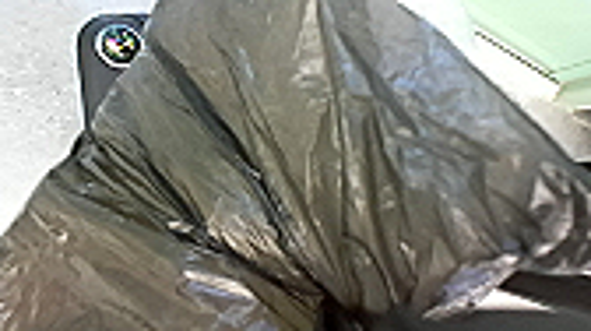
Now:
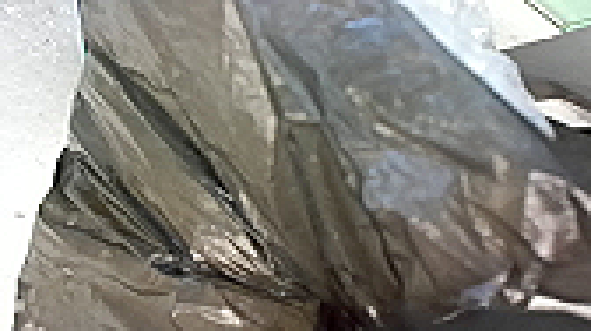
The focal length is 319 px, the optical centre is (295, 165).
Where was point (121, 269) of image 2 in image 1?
[140, 237]
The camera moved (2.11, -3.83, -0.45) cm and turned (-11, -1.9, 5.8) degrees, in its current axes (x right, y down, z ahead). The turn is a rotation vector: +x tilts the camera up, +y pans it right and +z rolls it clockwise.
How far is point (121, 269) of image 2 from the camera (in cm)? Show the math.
Same point in image 1: (140, 237)
Lens distortion: small
Corrected for the turn = (140, 237) rotated by (11, 1.9, -5.8) degrees = (162, 188)
Shift in y = 188 - 269 = -81 px
Pixels from centre = 188 - 165 = 23 px
Depth = (focal length * move down - pixels from centre * move ahead) / shift = (319 * (-3.83) - 23 * (-0.45)) / (-81) = (-1221.77 - (-10.35)) / (-81) = -1211.42 / (-81) = 15.0 cm
